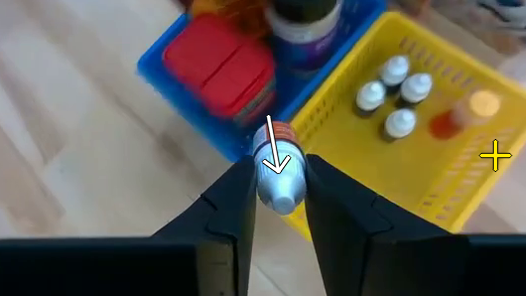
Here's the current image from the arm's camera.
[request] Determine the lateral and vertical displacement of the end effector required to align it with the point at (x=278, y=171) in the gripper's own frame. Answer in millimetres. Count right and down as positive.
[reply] [-4, -8]
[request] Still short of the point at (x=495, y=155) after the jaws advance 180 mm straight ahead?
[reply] no
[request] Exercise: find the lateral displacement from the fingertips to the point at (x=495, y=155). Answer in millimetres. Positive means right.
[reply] +132
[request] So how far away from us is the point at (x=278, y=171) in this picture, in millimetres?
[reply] 95
